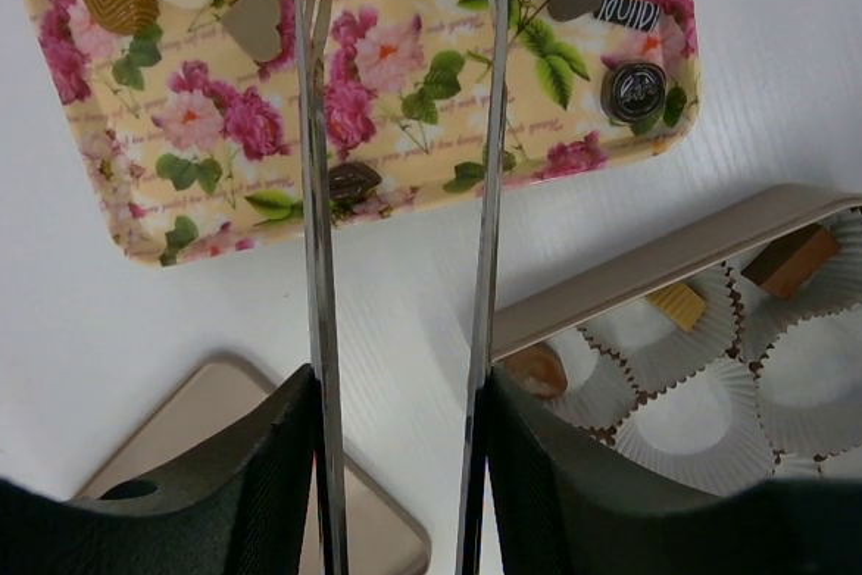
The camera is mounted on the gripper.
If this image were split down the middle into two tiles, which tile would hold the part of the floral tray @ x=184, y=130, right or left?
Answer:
left
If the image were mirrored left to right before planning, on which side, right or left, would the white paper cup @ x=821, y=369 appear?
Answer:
left
